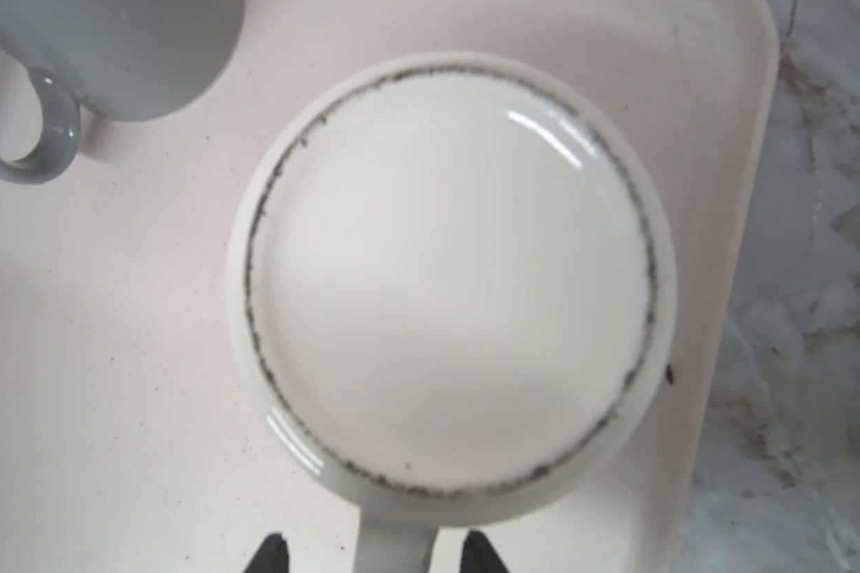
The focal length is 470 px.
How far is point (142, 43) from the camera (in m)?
0.143
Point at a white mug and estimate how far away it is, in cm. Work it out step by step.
Position in the image: (452, 265)
Edges: (350, 77), (550, 500)
Apparent size = √((550 - 350)² + (500 - 77)²) = 468 px
True size ≈ 7.7 cm
Depth = focal length · true size / apparent size = 470 · 7.7 / 468 = 7.7 cm
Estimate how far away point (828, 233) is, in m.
0.152
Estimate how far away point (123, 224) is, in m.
0.174
